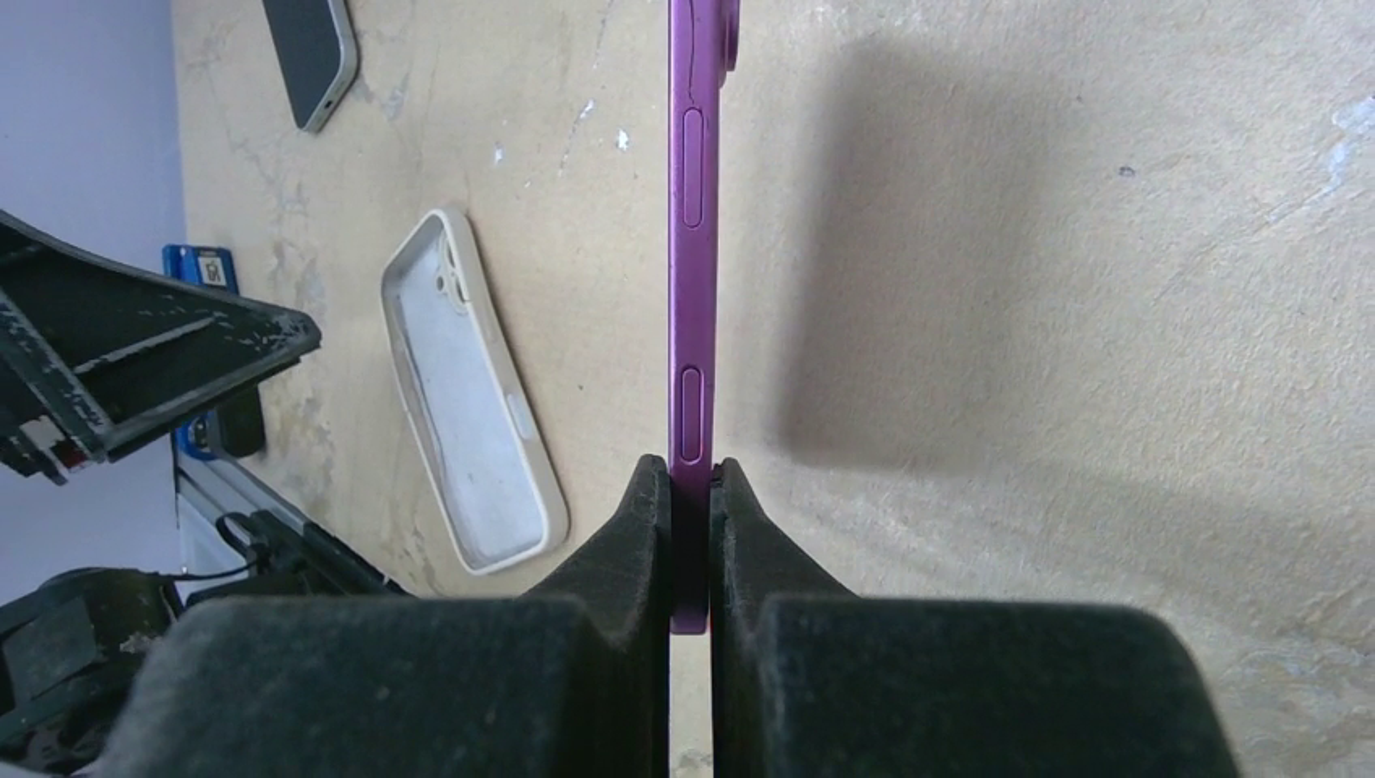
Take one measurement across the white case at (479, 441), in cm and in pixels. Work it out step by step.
Real size ≈ 15.3 cm
Endpoints: (409, 237), (520, 559)
Size in pixels = √((520 - 409)² + (559 - 237)²) = 341 px
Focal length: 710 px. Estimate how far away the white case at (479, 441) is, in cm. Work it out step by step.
Distance = focal length × real size / size in pixels = 710 × 15.3 / 341 = 31.9 cm
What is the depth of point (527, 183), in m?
0.271
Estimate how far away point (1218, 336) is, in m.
0.141
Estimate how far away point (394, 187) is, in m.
0.334
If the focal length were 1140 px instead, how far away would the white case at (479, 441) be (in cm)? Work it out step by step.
Distance = focal length × real size / size in pixels = 1140 × 15.3 / 341 = 51.1 cm
